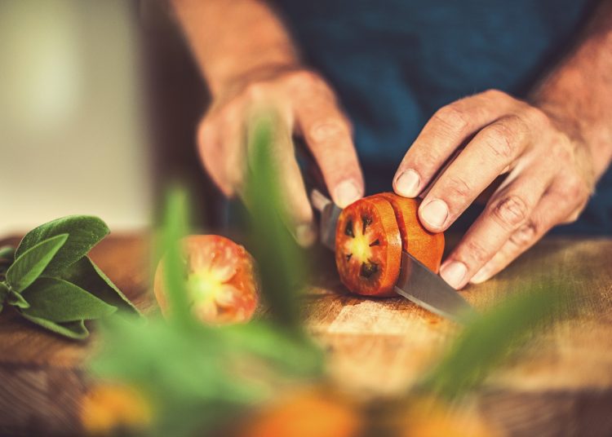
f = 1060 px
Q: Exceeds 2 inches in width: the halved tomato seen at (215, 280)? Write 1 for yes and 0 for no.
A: 1
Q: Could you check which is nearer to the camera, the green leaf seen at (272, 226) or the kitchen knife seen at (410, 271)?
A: The green leaf.
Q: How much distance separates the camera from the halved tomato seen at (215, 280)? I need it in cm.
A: 66 centimeters.
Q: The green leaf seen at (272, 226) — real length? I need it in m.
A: 0.09 meters.
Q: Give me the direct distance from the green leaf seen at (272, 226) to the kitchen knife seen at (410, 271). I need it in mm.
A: 245 millimeters.
